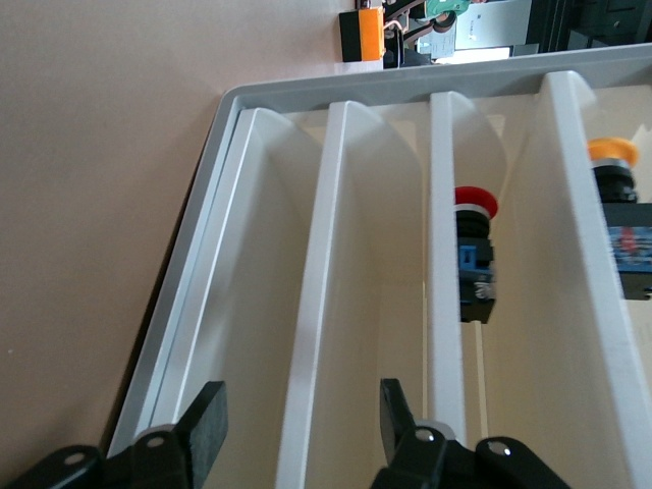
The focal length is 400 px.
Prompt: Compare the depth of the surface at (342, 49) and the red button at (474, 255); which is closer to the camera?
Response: The red button at (474, 255).

